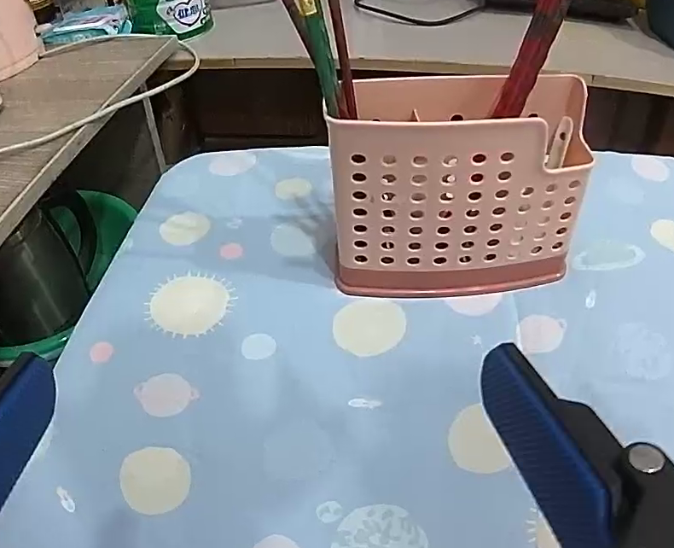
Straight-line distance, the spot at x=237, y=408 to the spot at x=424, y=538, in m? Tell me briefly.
The distance of the spot at x=237, y=408 from the spot at x=424, y=538 is about 0.144 meters.
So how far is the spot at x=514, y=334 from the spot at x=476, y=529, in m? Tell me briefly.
The straight-line distance between the spot at x=514, y=334 and the spot at x=476, y=529 is 0.143 meters.
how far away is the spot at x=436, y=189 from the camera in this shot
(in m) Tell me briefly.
The spot at x=436, y=189 sits 0.326 meters from the camera.
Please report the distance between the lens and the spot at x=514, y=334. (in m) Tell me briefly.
From the viewpoint of this photo, the spot at x=514, y=334 is 0.358 meters away.
